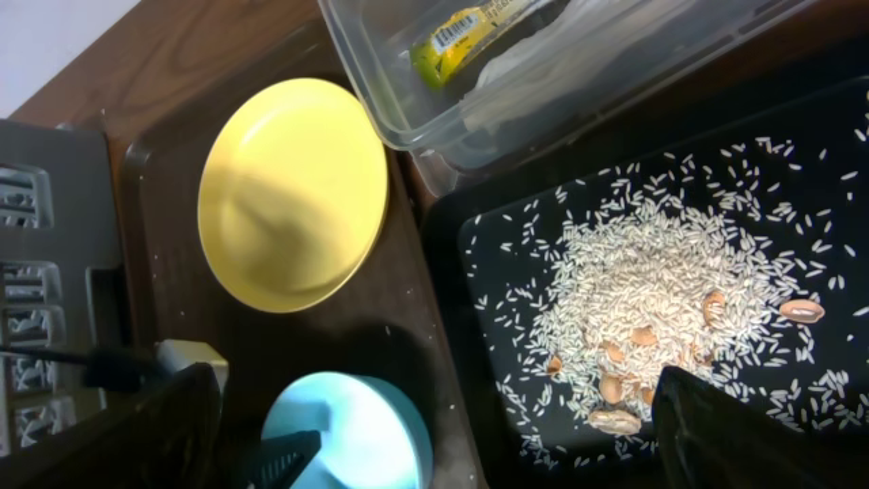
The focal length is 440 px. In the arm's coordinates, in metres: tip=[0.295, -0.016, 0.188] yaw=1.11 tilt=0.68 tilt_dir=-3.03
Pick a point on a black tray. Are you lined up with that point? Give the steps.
Black tray: at (816, 121)
Spot straight below the gripper: (556, 337)
Gap right in the picture ≈ 0.134 m
Gap up in the picture ≈ 0.116 m
Picture right, in the arm's axes = (cos(yaw), sin(yaw)) = (cos(1.11), sin(1.11)) = (0.445, 0.896)
Picture up, in the arm's axes = (-sin(yaw), cos(yaw)) = (-0.896, 0.445)
Move = gap right × picture right + gap up × picture up = 0.134 × (0.445, 0.896) + 0.116 × (-0.896, 0.445) = (-0.044, 0.172) m
Goal = tip + move = (0.295, -0.016) + (-0.044, 0.172) = (0.251, 0.156) m
Distance to move = √((-0.044)² + 0.172²) = 0.178 m
Lined up (within 0.02 m)? 0.178 ≥ 0.02, so no
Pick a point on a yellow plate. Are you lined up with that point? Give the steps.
Yellow plate: at (293, 188)
Spot straight below the gripper: (556, 337)
Gap right in the picture ≈ -0.202 m
Gap up in the picture ≈ 0.111 m
Picture right, in the arm's axes = (cos(yaw), sin(yaw)) = (cos(1.11), sin(1.11)) = (0.445, 0.896)
Picture up, in the arm's axes = (-sin(yaw), cos(yaw)) = (-0.896, 0.445)
Move = gap right × picture right + gap up × picture up = -0.202 × (0.445, 0.896) + 0.111 × (-0.896, 0.445) = (-0.189, -0.132) m
Goal = tip + move = (0.295, -0.016) + (-0.189, -0.132) = (0.106, -0.148) m
Distance to move = √((-0.189)² + (-0.132)²) = 0.231 m
Lined up (within 0.02 m)? 0.231 ≥ 0.02, so no
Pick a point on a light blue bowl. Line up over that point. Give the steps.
Light blue bowl: at (350, 406)
Spot straight below the gripper: (556, 337)
Gap right in the picture ≈ -0.127 m
Gap up in the picture ≈ -0.047 m
Picture right, in the arm's axes = (cos(yaw), sin(yaw)) = (cos(1.11), sin(1.11)) = (0.445, 0.896)
Picture up, in the arm's axes = (-sin(yaw), cos(yaw)) = (-0.896, 0.445)
Move = gap right × picture right + gap up × picture up = -0.127 × (0.445, 0.896) + (-0.047) × (-0.896, 0.445) = (-0.014, -0.135) m
Goal = tip + move = (0.295, -0.016) + (-0.014, -0.135) = (0.281, -0.151) m
Distance to move = √((-0.014)² + (-0.135)²) = 0.136 m
Lined up before moving (within 0.02 m)? 0.136 ≥ 0.02, so no
